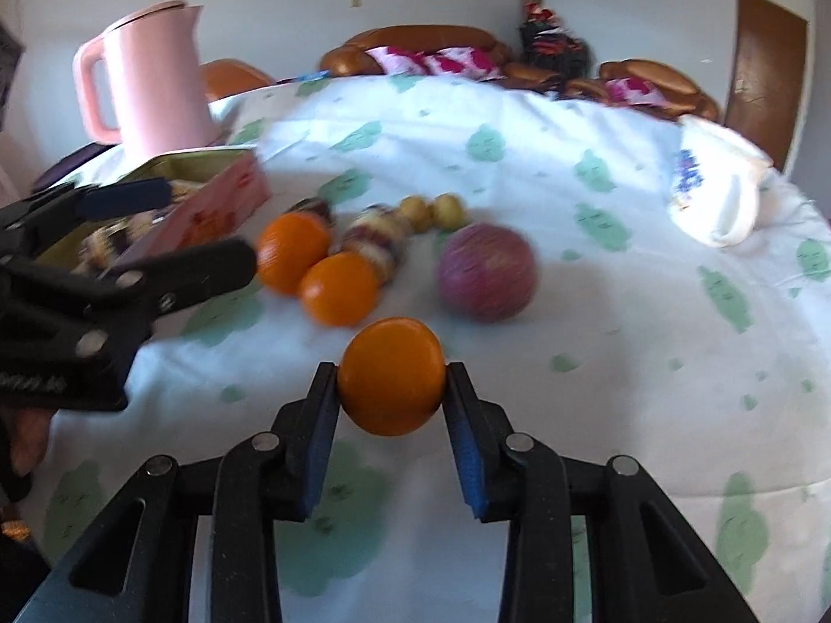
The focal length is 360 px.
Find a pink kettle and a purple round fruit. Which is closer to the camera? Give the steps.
Pink kettle: at (149, 52), depth ≈ 30.1 cm
Purple round fruit: at (487, 271), depth ≈ 15.5 cm
Comparison: 15.5 < 30.1
Closer: purple round fruit
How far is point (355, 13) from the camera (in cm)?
235.4
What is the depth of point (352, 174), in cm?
33.0
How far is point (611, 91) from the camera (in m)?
2.47
